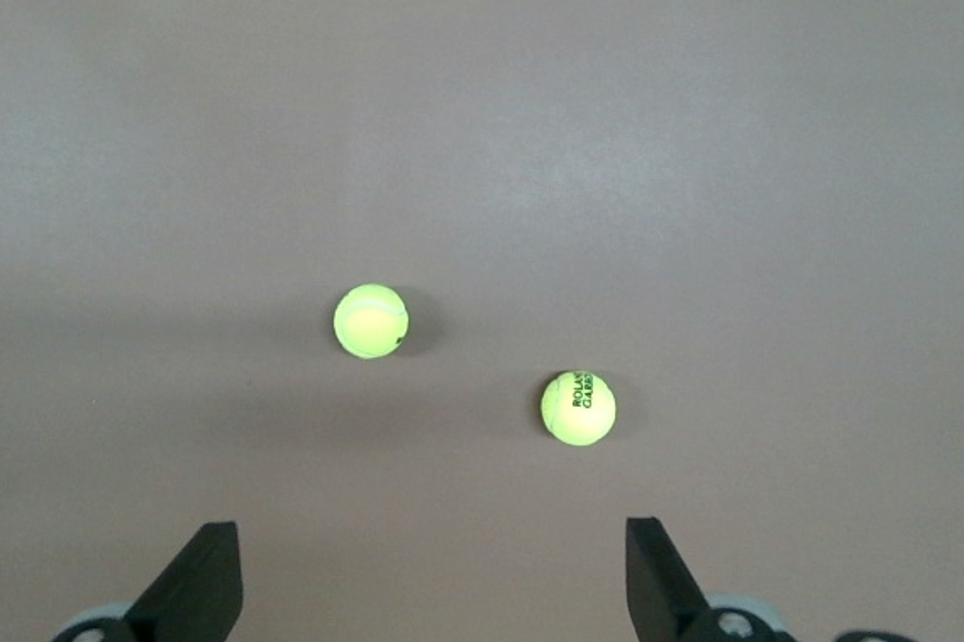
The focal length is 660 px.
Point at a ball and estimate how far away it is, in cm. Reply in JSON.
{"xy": [576, 404], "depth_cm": 58.9}
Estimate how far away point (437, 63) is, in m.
0.62
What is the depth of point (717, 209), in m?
0.63
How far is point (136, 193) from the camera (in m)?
0.63
